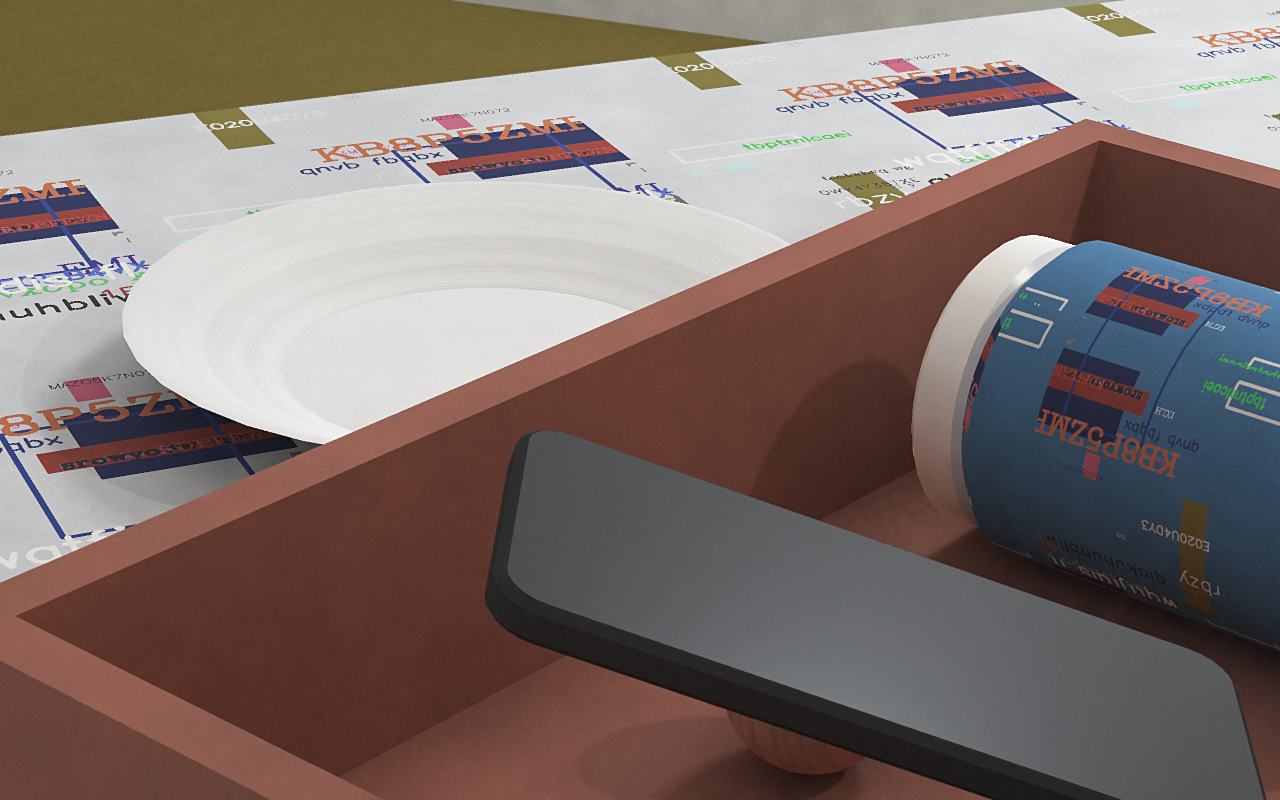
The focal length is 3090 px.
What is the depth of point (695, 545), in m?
0.583
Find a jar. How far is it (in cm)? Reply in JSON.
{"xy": [1113, 425], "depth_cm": 71.0}
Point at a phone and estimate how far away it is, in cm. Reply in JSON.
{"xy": [852, 637], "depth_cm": 57.3}
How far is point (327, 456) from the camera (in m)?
0.651
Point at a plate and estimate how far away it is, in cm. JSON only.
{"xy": [408, 293], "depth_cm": 92.3}
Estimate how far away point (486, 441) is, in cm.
67.8
